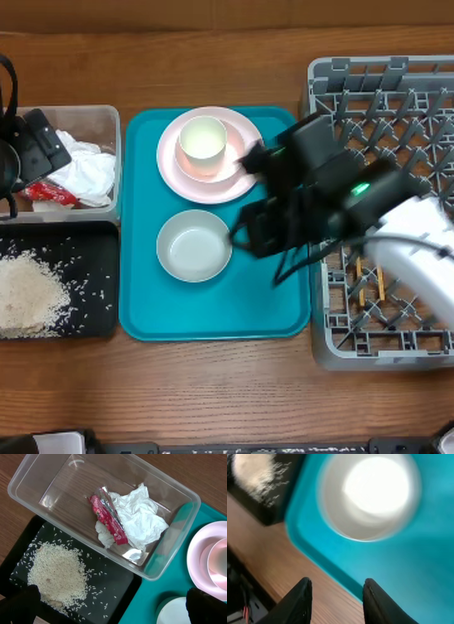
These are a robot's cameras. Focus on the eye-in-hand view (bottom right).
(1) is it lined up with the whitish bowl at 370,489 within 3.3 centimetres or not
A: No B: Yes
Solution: A: No
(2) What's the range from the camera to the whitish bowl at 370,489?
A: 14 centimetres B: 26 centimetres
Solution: B: 26 centimetres
